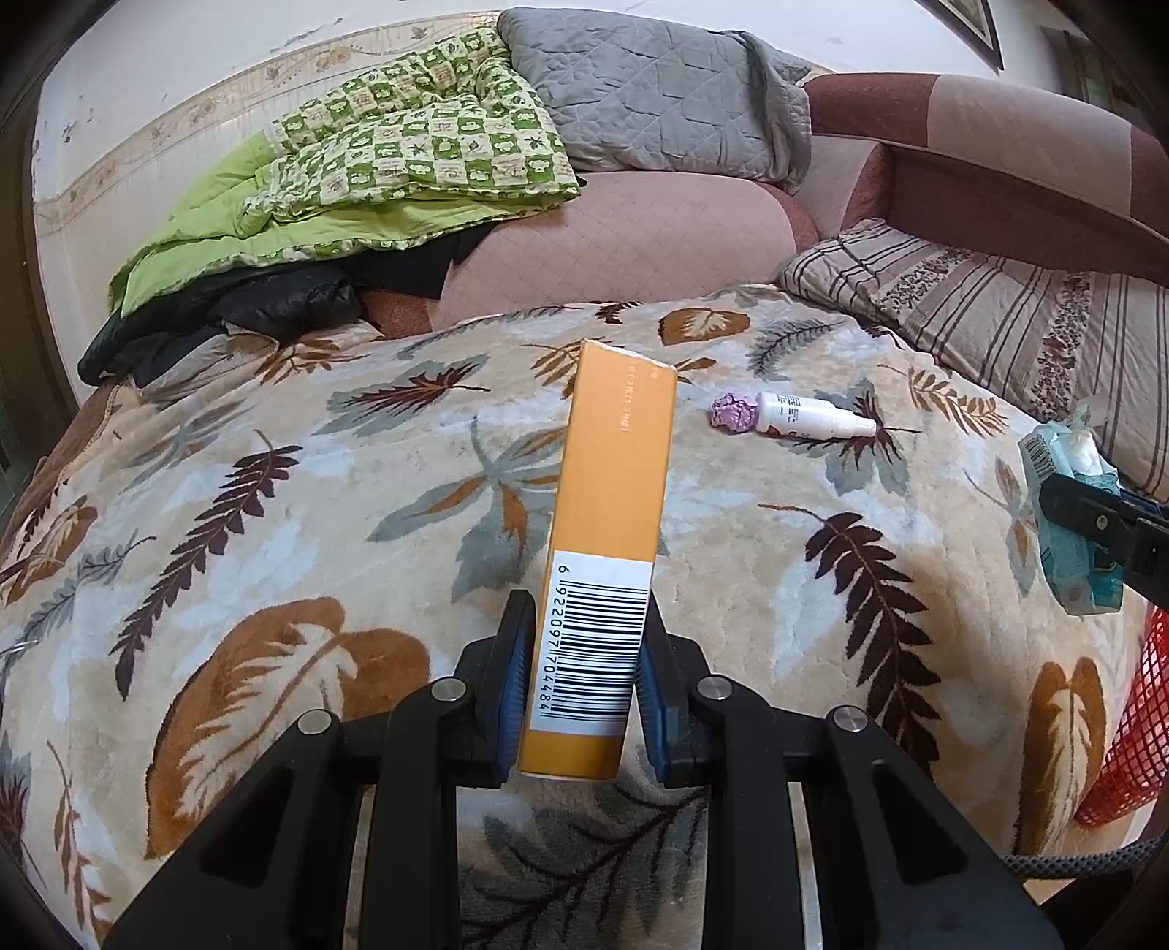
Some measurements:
narrower than 4 centimetres, the orange box? True or false?
True
Looking at this photo, what's the depth of the white tube located at (781, 413)?
29.3 centimetres
Find the distance between the orange box located at (606, 522) and the leaf-print blanket located at (274, 536).
22.7 centimetres
